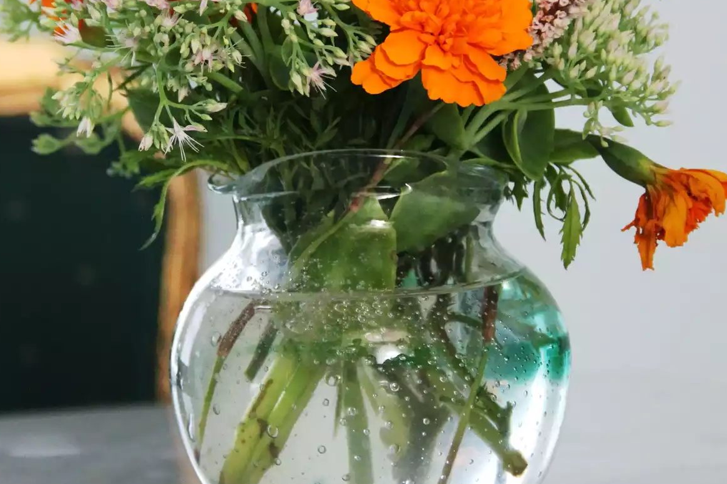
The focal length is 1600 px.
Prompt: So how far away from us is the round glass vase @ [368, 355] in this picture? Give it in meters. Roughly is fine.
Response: 0.57 m or so.

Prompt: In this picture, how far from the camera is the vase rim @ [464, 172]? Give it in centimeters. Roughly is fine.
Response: That's 58 cm.

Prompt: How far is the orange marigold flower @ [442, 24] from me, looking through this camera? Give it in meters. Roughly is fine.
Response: 0.54 m.

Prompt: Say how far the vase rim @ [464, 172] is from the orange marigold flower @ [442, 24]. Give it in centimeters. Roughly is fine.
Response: approx 7 cm

